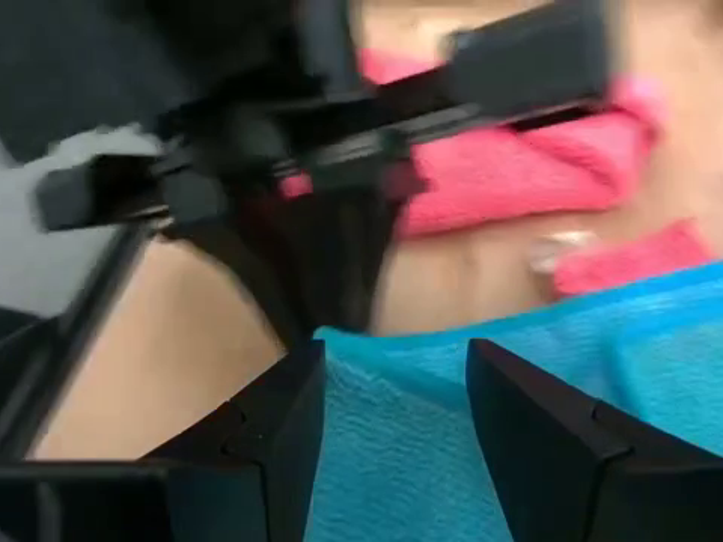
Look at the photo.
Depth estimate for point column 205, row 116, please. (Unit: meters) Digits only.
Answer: 0.133
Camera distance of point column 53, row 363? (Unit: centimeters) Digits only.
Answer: 19.1
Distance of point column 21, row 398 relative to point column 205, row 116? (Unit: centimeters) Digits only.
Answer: 13.2
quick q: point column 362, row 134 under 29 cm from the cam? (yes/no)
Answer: Yes.
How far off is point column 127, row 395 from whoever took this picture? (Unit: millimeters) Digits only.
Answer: 179
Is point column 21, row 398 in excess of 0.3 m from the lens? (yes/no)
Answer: No.
